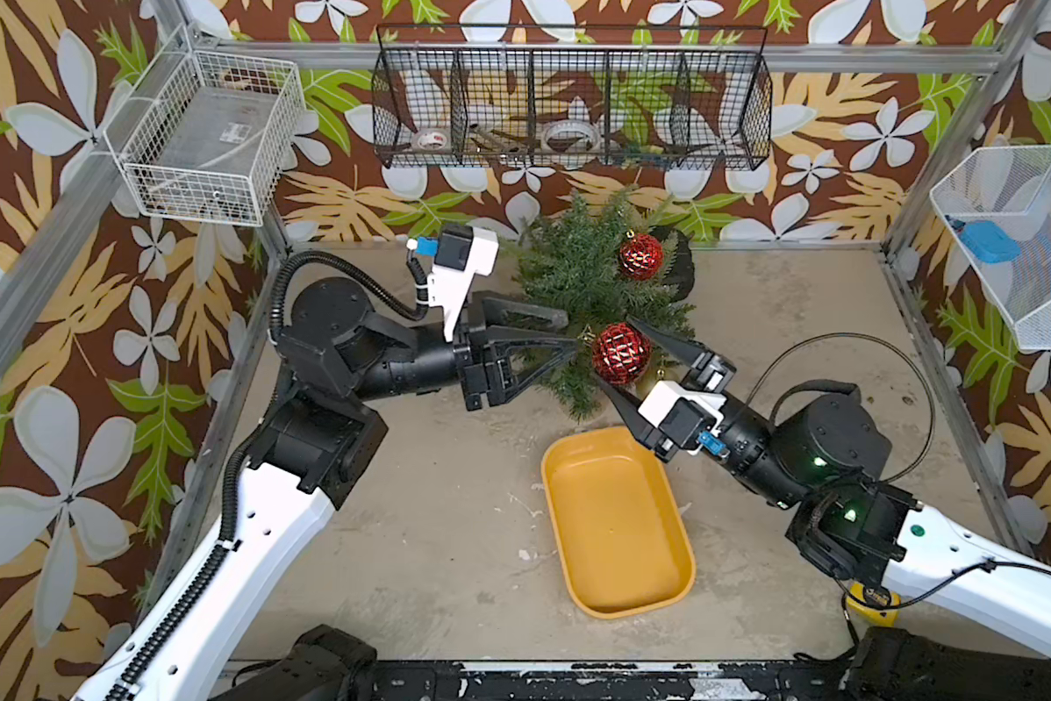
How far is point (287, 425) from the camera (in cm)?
50.0
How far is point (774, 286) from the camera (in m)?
1.17
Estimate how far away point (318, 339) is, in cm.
45.9
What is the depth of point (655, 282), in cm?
74.8
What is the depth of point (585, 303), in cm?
79.5
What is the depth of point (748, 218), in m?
1.23
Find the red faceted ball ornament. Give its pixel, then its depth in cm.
(640, 257), 72.5 cm
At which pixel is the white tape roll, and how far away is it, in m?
(565, 132), 1.007 m
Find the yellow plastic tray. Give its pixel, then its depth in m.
(598, 485), 0.916 m
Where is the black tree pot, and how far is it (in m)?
(682, 269), 1.115 m
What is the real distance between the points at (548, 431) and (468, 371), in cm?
49.5
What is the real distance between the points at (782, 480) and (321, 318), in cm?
38.6
